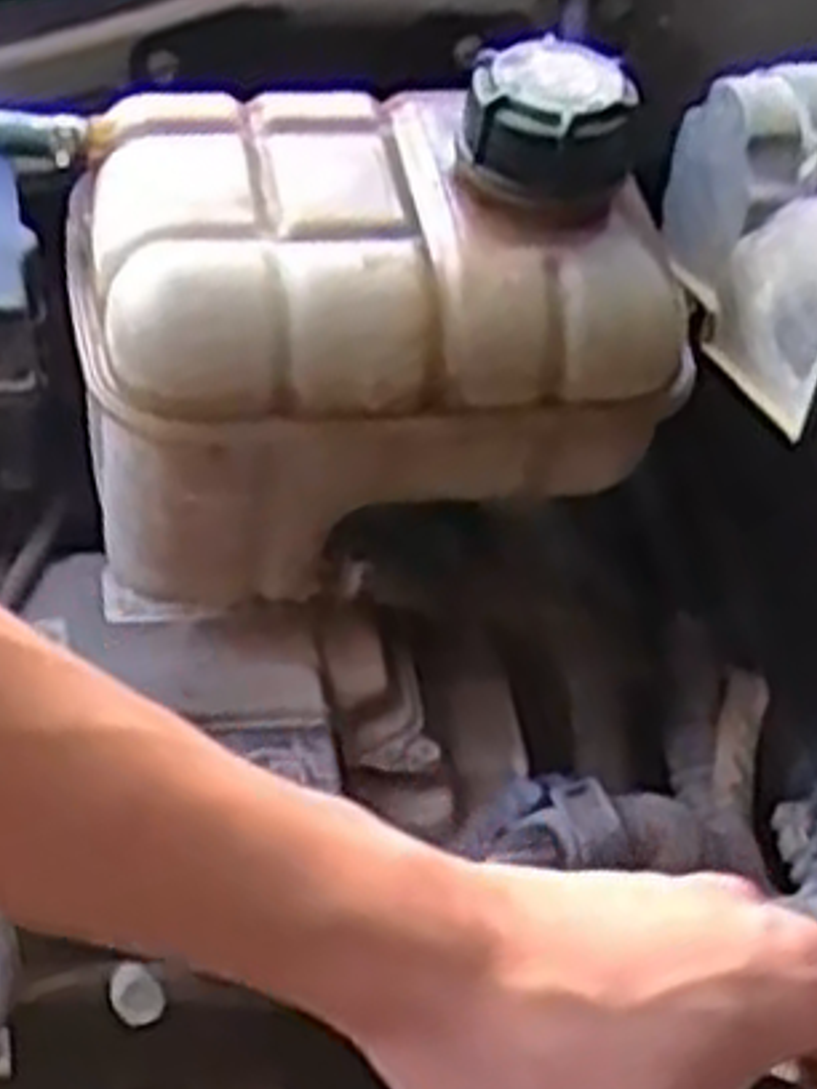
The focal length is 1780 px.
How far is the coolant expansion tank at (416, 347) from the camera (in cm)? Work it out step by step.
Edges: (77, 355), (693, 359)
Physical size ≈ 21.5 cm
Size in pixels = √((693 − 77)² + (359 − 355)²) = 616 px
Depth = focal length × physical size ÷ size in pixels = 1780 × 21.5 ÷ 616 = 62.1 cm
